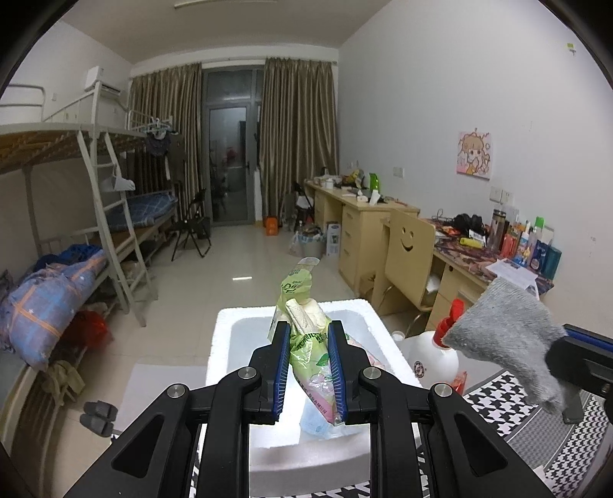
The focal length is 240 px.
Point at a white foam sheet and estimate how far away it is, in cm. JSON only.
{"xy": [288, 460], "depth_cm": 10.9}
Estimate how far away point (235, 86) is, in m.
2.699
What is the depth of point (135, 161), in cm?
261.8
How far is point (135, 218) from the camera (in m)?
2.224
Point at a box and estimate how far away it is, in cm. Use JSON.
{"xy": [333, 244], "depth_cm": 253.0}
